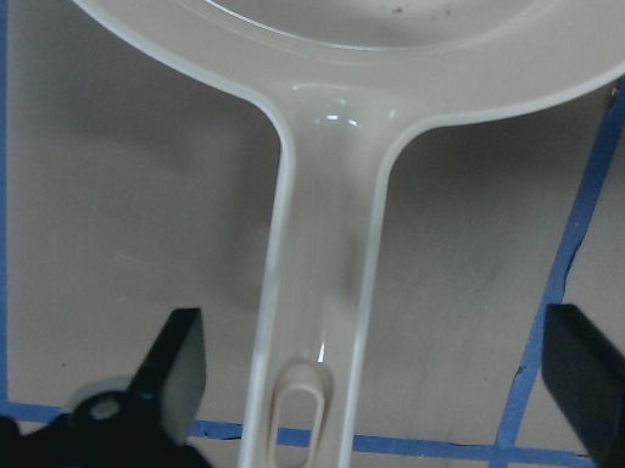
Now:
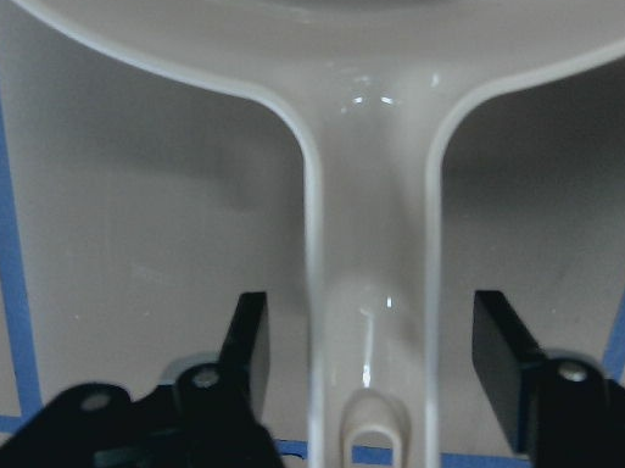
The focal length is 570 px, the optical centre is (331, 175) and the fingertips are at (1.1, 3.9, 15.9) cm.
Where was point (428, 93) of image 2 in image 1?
[385, 118]
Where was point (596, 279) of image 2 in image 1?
[521, 281]
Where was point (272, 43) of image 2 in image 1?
[267, 58]
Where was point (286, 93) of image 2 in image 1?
[276, 100]
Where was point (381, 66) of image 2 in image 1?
[352, 90]
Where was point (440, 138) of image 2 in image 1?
[390, 155]
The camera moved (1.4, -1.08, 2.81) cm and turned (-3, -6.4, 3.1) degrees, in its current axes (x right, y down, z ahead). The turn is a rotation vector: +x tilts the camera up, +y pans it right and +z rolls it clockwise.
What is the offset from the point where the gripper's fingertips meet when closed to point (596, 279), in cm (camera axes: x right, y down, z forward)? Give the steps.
In image 1: (521, 281)
Lens distortion: small
Without the rotation = (521, 281) rotated by (3, 6.4, -3.1) degrees = (598, 242)
Disparity in y = 242 - 279 = -37 px
Pixels from centre = 242 - 175 = 67 px
Depth = (focal length * move down - pixels from centre * move ahead) / disparity = (570 * (-1.08) - 67 * 2.81) / (-37) = (-615.6 - 188.27) / (-37) = -803.87 / (-37) = 21.7 cm
Right of the camera = (x - centre x) * depth / focal length = (596 - 331) * 21.7 / 570 = 10.1 cm
Down from the camera = (y - centre y) * depth / focal length = (279 - 175) * 21.7 / 570 = 4.0 cm
From the fingertips = (right, down, depth) - fingertips = (10.1, 4.0, 21.7) - (1.1, 3.9, 15.9) = (9.0, 0.1, 5.8) cm
Between the fingers? no
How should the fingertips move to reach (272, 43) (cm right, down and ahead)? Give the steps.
In image 1: (267, 58)
Lens distortion: small
Without the rotation = (267, 58) rotated by (3, 6.4, -3.1) degrees = (323, 29)
Disparity in x = 323 - 272 = 51 px
Pixels from centre = 323 - 331 = -8 px
Depth = (focal length * move right - pixels from centre * move ahead) / disparity = (570 * 1.4 - (-8) * 2.81) / 51 = (798 - (-22.48)) / 51 = 820.48 / 51 = 16.1 cm
Right of the camera = (x - centre x) * depth / focal length = (272 - 331) * 16.1 / 570 = -1.7 cm
Down from the camera = (y - centre y) * depth / focal length = (43 - 175) * 16.1 / 570 = -3.7 cm
From the fingertips = (right, down, depth) - fingertips = (-1.7, -3.7, 16.1) - (1.1, 3.9, 15.9) = (-2.8, -7.6, 0.2) cm
Between the fingers? no
